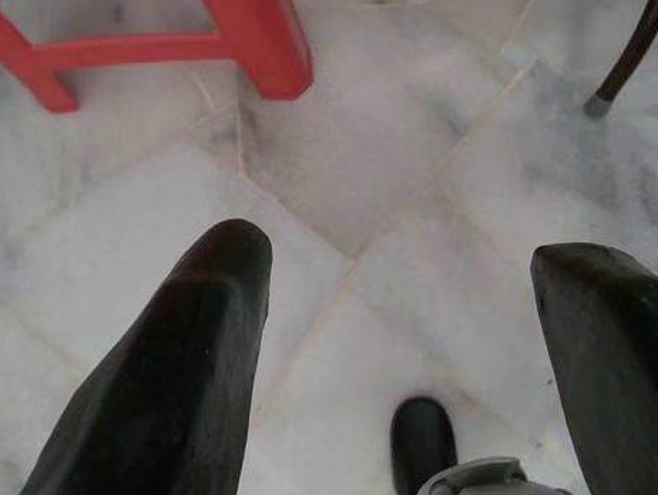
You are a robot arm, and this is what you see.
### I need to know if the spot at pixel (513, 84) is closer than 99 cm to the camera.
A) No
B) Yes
B

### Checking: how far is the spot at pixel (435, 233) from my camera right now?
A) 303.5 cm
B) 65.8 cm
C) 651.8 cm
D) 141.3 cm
B

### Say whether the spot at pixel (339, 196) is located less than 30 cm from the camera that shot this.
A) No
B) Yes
A

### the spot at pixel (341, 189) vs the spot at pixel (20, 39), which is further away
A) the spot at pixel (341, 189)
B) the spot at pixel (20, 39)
A

